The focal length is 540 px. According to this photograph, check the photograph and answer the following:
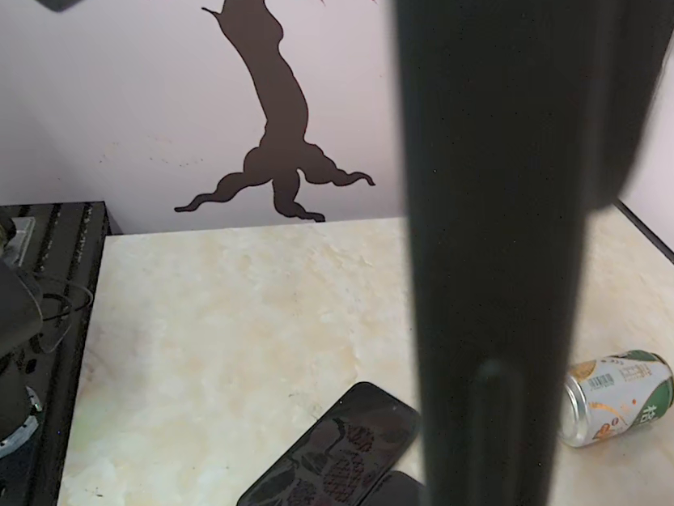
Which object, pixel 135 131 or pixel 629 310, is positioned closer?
pixel 629 310

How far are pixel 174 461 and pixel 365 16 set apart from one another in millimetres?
492

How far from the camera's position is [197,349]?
1.827ft

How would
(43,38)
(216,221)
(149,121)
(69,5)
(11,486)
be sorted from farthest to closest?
(216,221)
(149,121)
(43,38)
(11,486)
(69,5)

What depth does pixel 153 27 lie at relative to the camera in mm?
655

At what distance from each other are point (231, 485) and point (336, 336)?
17.0 centimetres

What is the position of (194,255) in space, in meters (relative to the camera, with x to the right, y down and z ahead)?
(-0.146, 0.003, 0.667)

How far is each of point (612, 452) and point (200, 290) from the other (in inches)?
17.31

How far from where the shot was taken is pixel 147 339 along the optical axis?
56.5cm

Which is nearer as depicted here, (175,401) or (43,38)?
(175,401)

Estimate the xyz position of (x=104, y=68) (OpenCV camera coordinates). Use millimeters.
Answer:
(-233, -184, 672)

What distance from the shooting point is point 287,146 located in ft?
2.460

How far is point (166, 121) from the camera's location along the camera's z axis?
2.333 feet

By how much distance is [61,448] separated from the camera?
1.561 ft

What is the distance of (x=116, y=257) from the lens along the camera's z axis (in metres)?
0.664

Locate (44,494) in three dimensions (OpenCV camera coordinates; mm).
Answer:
(-195, 159, 444)

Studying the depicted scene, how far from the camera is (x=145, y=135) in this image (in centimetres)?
71.8

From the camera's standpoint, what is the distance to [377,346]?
55.8cm

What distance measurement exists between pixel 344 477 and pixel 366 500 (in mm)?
26

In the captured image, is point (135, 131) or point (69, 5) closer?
point (69, 5)

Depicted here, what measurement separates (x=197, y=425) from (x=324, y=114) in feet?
1.308

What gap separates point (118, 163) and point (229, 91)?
15.3cm

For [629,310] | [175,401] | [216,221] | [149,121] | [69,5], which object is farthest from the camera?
[216,221]
